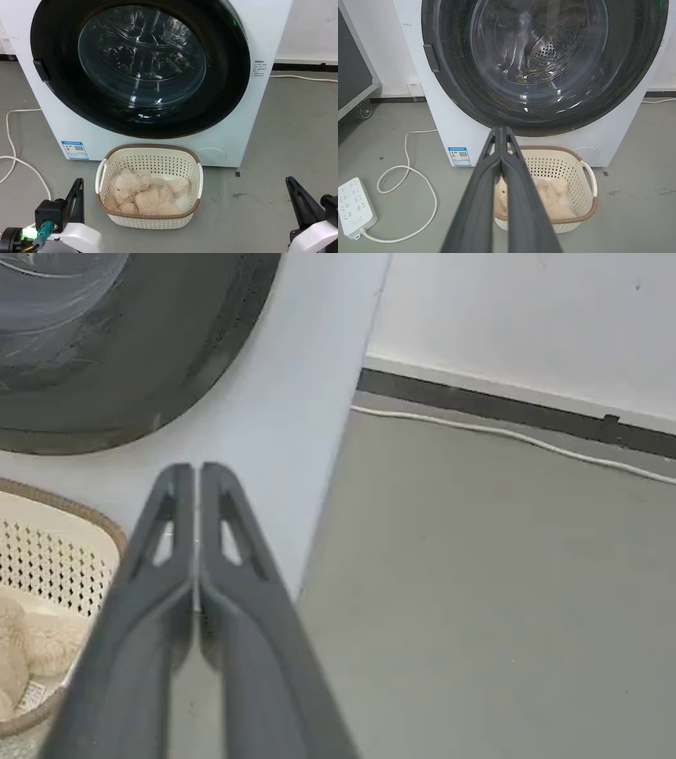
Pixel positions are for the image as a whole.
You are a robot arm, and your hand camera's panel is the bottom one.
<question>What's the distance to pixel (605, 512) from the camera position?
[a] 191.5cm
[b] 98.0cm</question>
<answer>b</answer>
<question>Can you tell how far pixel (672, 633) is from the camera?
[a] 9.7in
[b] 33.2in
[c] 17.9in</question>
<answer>b</answer>
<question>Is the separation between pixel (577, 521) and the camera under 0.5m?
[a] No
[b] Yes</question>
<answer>a</answer>
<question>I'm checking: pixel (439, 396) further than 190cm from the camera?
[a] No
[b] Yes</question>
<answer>a</answer>
